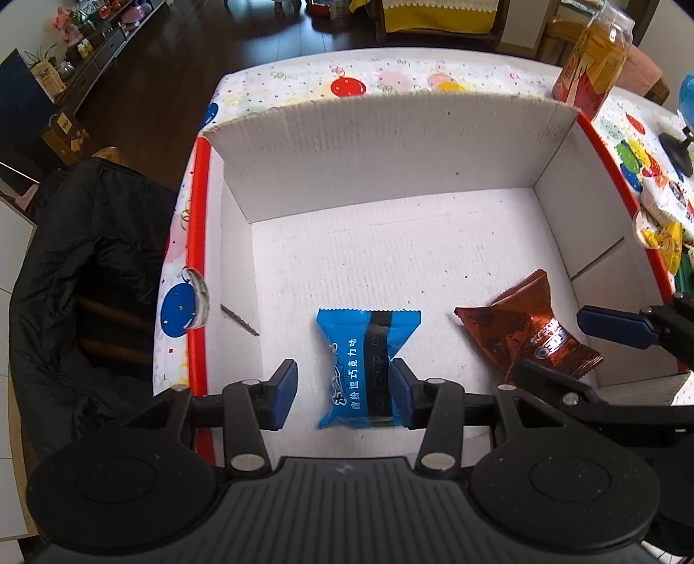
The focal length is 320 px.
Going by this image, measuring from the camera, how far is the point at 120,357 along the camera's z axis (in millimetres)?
365

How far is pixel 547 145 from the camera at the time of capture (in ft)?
0.705

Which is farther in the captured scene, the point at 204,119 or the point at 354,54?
the point at 354,54

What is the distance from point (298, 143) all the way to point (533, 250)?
0.213m

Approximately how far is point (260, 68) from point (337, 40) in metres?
1.749

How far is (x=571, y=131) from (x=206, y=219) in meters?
0.273

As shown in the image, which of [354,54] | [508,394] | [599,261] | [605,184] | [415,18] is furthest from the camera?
[415,18]

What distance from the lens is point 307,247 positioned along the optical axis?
0.258m

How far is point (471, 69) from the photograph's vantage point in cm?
34.5

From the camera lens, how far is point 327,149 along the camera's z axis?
0.207m

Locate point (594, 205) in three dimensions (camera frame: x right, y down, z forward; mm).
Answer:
(194, -65, 189)

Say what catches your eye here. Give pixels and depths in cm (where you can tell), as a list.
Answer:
- blue snack packet [364, 369]: 18.8 cm
- white cardboard box [382, 143]: 20.9 cm
- brown snack packet [525, 329]: 18.5 cm
- black jacket [54, 289]

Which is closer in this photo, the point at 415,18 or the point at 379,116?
the point at 379,116

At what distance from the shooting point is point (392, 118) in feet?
0.620

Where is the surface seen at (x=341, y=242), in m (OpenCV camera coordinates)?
(-0.001, -0.038, 0.259)

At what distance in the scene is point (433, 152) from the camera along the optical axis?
22.2 centimetres

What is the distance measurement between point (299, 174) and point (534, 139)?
0.191 meters

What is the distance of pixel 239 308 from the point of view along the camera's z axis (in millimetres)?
199
